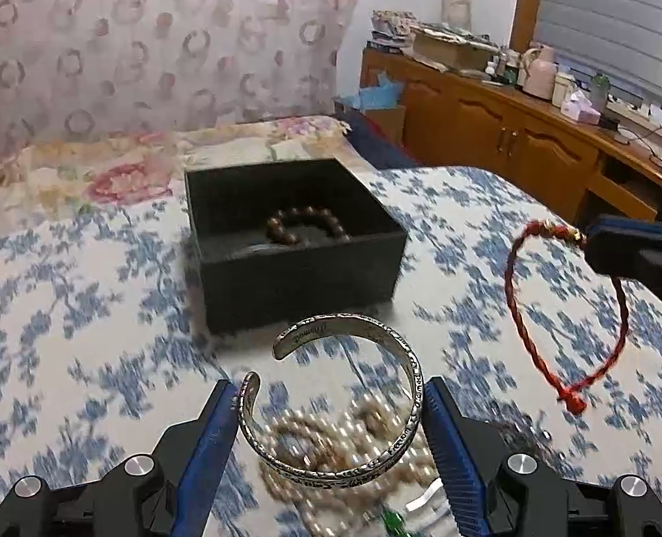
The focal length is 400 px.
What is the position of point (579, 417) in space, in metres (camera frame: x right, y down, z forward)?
(0.158, 0.093, 0.206)

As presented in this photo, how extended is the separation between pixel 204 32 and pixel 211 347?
200.1cm

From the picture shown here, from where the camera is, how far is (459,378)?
22.8cm

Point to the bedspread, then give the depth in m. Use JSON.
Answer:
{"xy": [40, 363], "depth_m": 0.199}

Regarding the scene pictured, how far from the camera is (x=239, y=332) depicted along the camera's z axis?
244mm

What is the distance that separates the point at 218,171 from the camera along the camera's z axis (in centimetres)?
30.4

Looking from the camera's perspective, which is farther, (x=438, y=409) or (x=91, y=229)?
(x=91, y=229)

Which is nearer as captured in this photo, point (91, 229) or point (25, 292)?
point (25, 292)

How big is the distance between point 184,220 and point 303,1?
1990mm

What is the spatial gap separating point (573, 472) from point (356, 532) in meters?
0.128

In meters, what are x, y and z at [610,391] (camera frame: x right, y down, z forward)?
(0.198, 0.085, 0.223)

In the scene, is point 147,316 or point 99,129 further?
point 99,129

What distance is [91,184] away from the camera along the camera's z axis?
0.993 meters

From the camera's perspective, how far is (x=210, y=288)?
0.708 ft

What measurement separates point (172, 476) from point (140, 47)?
2096 mm

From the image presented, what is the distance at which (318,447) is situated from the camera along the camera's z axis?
0.175m

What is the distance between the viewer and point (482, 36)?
1769 millimetres

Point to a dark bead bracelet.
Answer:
(310, 228)

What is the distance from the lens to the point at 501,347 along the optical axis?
25.2 cm
